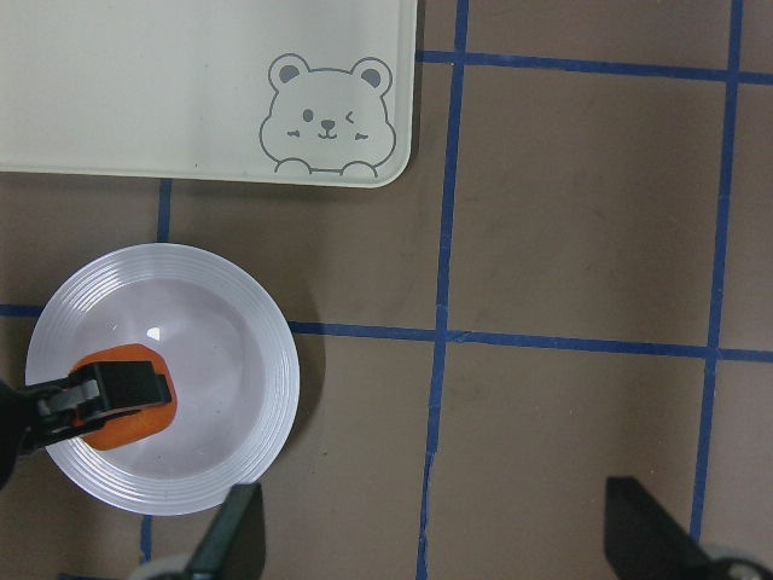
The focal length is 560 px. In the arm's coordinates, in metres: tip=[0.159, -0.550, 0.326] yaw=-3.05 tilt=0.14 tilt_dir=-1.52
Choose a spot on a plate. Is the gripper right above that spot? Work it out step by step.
Plate: at (173, 299)
Going straight down, the gripper lands at: (403, 368)
Gap right in the image ≈ -0.190 m
Gap up in the image ≈ 0.065 m
Image right, in the arm's axes = (cos(yaw), sin(yaw)) = (cos(-3.05), sin(-3.05)) = (-0.996, -0.091)
Image up, in the arm's axes = (-sin(yaw), cos(yaw)) = (0.091, -0.996)
Move = gap right · image right + gap up · image up = -0.190 · (-0.996, -0.091) + 0.065 · (0.091, -0.996) = (0.195, -0.047) m
Goal = tip + move = (0.159, -0.550) + (0.195, -0.047) = (0.354, -0.597) m
Length of the move = √(0.195² + (-0.047)²) = 0.201 m
Lined up (within 0.02 m)? 0.201 ≥ 0.02, so no
